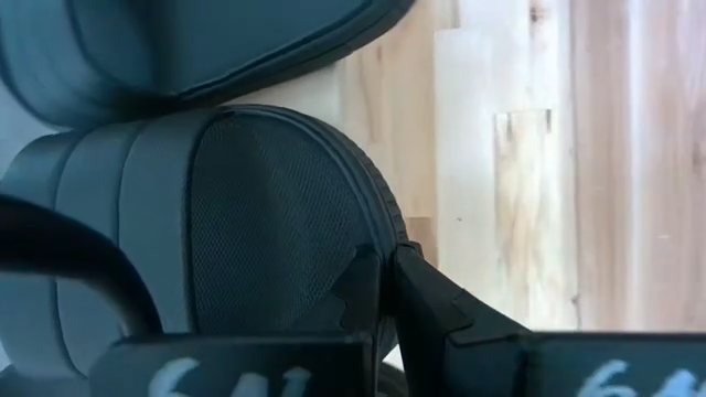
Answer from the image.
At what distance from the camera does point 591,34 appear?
249 mm
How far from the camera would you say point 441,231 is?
287 mm
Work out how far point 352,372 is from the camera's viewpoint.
34 mm
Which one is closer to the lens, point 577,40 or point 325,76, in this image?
point 577,40
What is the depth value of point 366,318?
63 mm
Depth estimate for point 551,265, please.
260 mm
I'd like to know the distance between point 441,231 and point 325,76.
170 mm
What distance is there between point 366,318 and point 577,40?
281 mm
